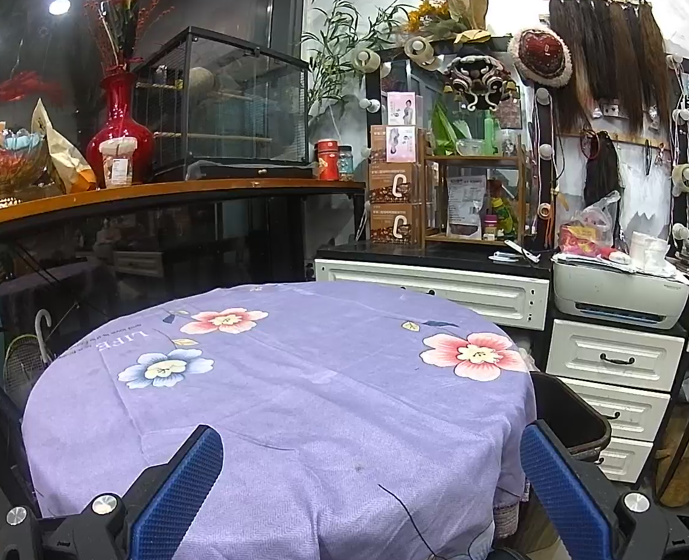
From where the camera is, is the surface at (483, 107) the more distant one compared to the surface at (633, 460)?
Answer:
yes
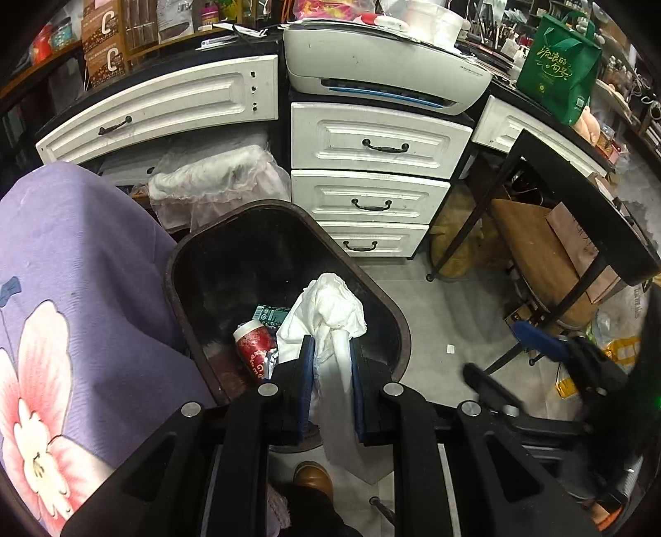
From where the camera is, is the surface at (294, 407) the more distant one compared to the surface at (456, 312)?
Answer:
no
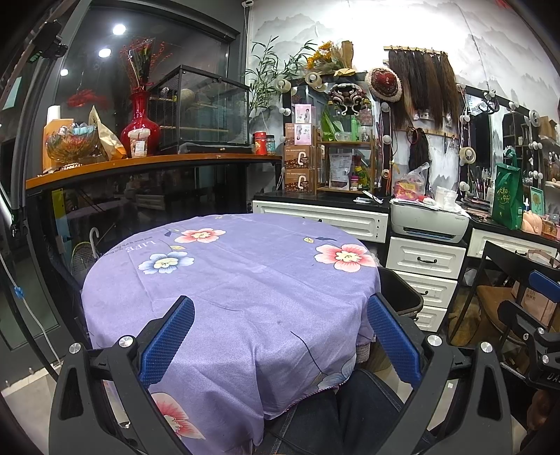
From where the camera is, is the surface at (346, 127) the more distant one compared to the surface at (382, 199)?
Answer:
yes
